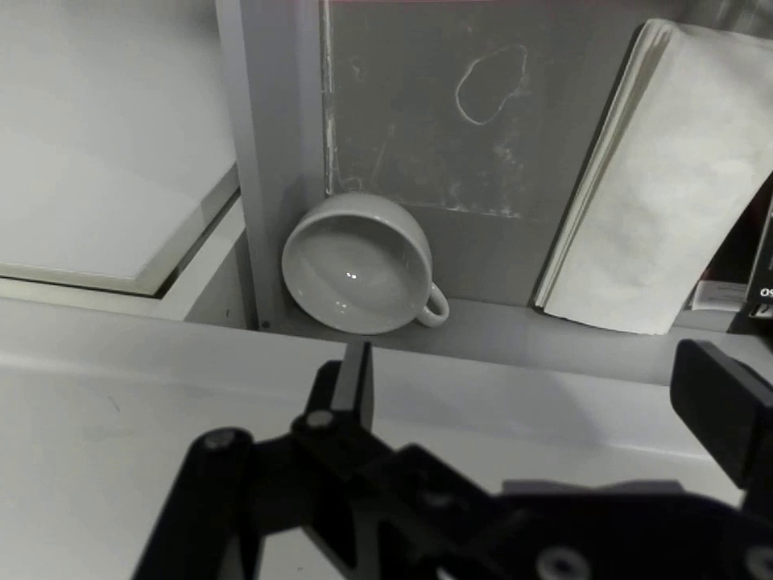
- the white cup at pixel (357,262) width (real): 9.9cm
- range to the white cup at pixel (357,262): 38.6cm
